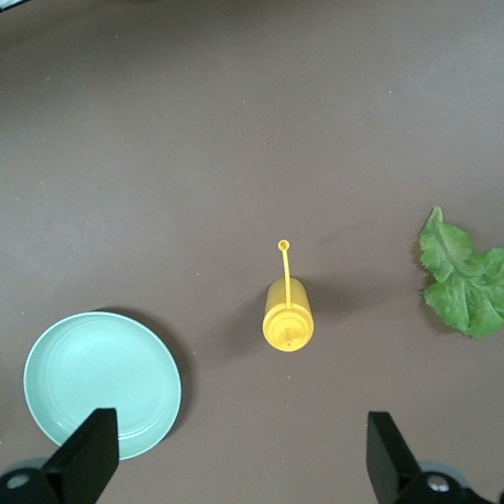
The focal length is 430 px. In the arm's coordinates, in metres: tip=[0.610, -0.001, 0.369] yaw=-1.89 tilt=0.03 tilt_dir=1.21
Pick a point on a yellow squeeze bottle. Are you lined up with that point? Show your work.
Yellow squeeze bottle: at (287, 325)
Spot straight below the gripper: (272, 279)
Error right in the picture: about 0.017 m
Error up in the picture: about -0.021 m
Picture right, in the arm's axes = (cos(yaw), sin(yaw)) = (cos(-1.89), sin(-1.89)) = (-0.314, -0.949)
Picture up, in the arm's axes = (-sin(yaw), cos(yaw)) = (0.949, -0.314)
Move = error right * picture right + error up * picture up = 0.017 * (-0.314, -0.949) + (-0.021) * (0.949, -0.314) = (-0.025, -0.010) m
Goal = tip + move = (0.610, -0.001) + (-0.025, -0.010) = (0.585, -0.011) m
Length of the move = sqrt((-0.025)^2 + (-0.010)^2) = 0.027 m
Lined up (within 0.02 m)? 0.027 >= 0.02, so no
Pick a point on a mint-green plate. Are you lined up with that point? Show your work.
Mint-green plate: at (97, 358)
Spot straight below the gripper: (272, 279)
Error right in the picture: about -0.228 m
Error up in the picture: about -0.102 m
Picture right, in the arm's axes = (cos(yaw), sin(yaw)) = (cos(-1.89), sin(-1.89)) = (-0.314, -0.949)
Picture up, in the arm's axes = (-sin(yaw), cos(yaw)) = (0.949, -0.314)
Move = error right * picture right + error up * picture up = -0.228 * (-0.314, -0.949) + (-0.102) * (0.949, -0.314) = (-0.025, 0.248) m
Goal = tip + move = (0.610, -0.001) + (-0.025, 0.248) = (0.585, 0.247) m
Length of the move = sqrt((-0.025)^2 + 0.248^2) = 0.249 m
Lined up (within 0.02 m)? 0.249 >= 0.02, so no
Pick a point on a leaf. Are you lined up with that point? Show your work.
Leaf: at (475, 292)
Spot straight below the gripper: (272, 279)
Error right in the picture: about 0.250 m
Error up in the picture: about -0.016 m
Picture right, in the arm's axes = (cos(yaw), sin(yaw)) = (cos(-1.89), sin(-1.89)) = (-0.314, -0.949)
Picture up, in the arm's axes = (-sin(yaw), cos(yaw)) = (0.949, -0.314)
Move = error right * picture right + error up * picture up = 0.250 * (-0.314, -0.949) + (-0.016) * (0.949, -0.314) = (-0.094, -0.232) m
Goal = tip + move = (0.610, -0.001) + (-0.094, -0.232) = (0.516, -0.233) m
Length of the move = sqrt((-0.094)^2 + (-0.232)^2) = 0.250 m
Lined up (within 0.02 m)? 0.250 >= 0.02, so no
